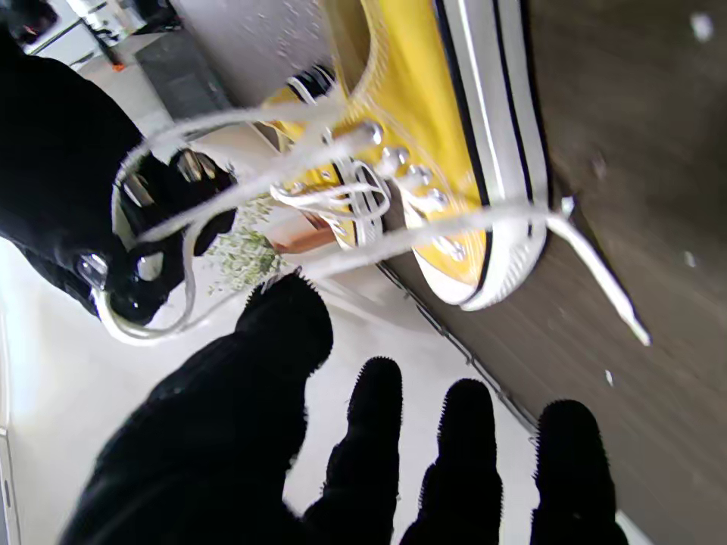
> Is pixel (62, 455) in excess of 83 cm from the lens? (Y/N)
N
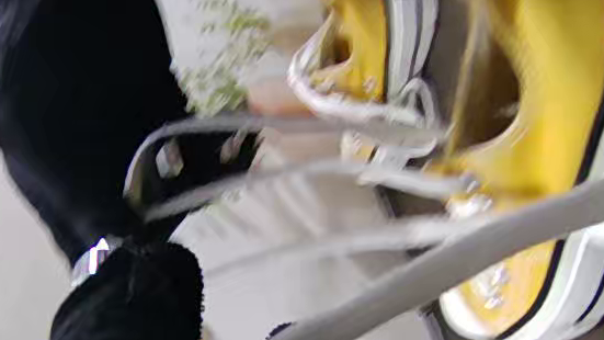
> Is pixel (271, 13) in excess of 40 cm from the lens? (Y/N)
Y
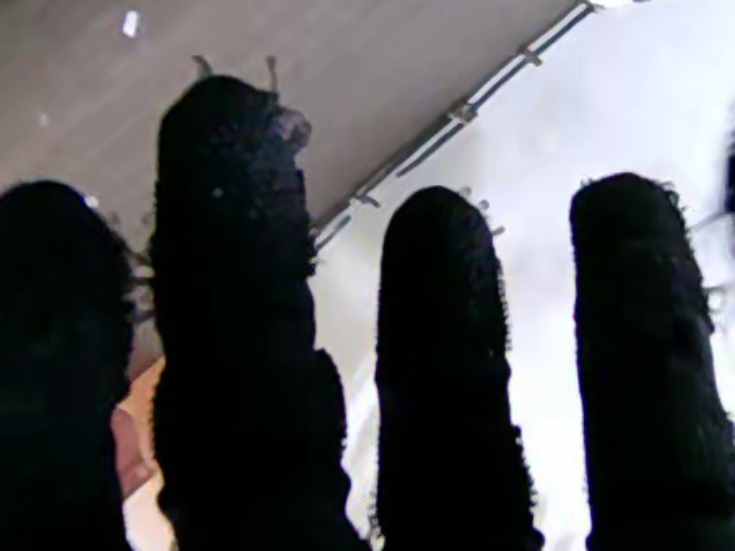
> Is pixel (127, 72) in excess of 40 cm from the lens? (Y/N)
N
